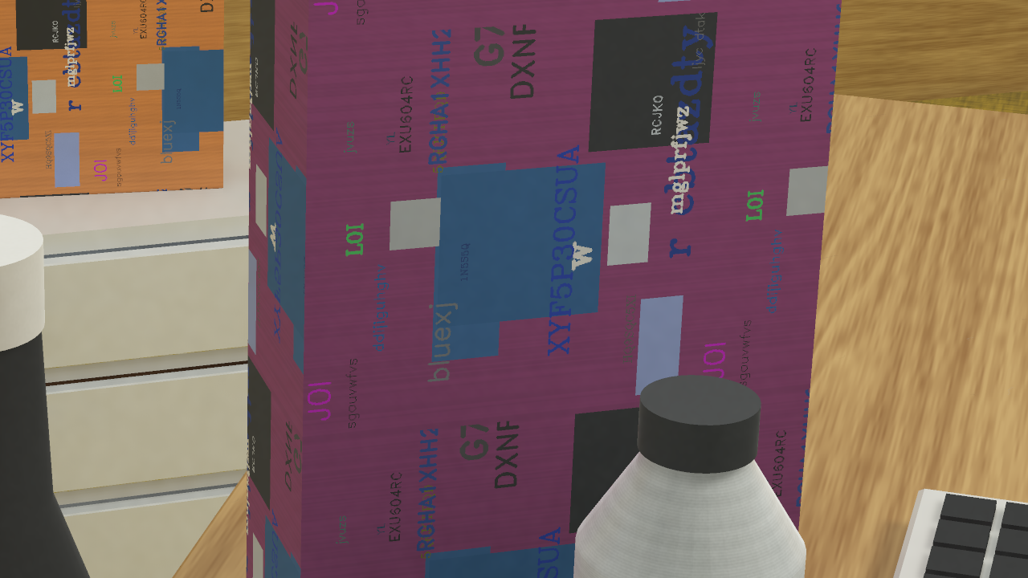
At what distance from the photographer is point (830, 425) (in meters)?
1.087

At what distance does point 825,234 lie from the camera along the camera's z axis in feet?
4.116

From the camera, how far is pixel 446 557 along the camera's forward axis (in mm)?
879

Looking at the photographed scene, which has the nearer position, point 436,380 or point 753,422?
point 753,422

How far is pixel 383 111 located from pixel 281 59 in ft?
0.112

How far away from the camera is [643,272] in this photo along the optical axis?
0.864 meters

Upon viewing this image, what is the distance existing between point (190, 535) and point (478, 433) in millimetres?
1336

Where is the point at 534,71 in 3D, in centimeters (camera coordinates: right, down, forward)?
(0.5, -5.7, 83.1)

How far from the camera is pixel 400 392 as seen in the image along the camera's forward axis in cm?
85.4

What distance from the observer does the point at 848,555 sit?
3.274 feet

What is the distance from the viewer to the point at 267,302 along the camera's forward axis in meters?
0.874

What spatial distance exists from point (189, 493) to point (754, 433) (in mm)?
1430

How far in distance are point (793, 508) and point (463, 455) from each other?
0.342ft

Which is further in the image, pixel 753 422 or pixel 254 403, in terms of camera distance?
pixel 254 403

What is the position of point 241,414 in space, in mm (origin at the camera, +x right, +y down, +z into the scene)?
(-186, 86, 2158)

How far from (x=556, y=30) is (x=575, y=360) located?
0.314 ft

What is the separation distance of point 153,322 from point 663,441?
53.65 inches

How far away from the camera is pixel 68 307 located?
2083mm

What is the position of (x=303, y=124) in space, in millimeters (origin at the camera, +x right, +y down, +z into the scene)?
(-55, -43, 820)

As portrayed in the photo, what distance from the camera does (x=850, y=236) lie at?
4.115ft
